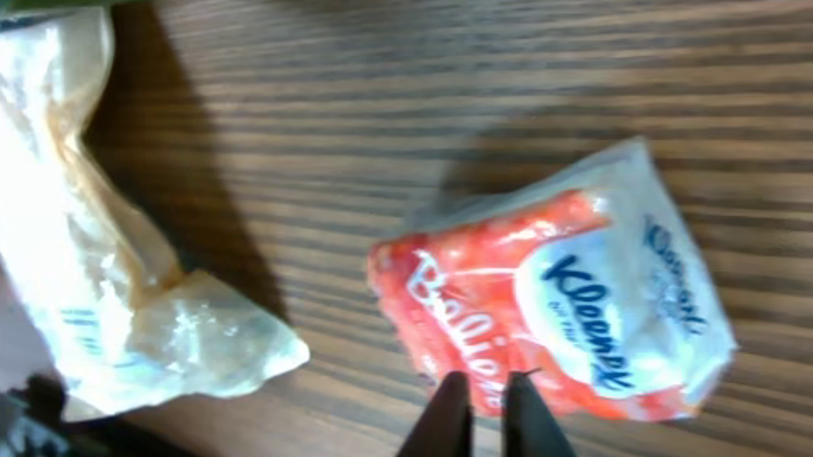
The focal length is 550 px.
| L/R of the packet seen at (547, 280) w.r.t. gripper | Right |
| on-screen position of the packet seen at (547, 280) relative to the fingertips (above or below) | Above |
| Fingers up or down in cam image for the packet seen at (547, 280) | Up |
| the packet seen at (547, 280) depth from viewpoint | 98 mm |
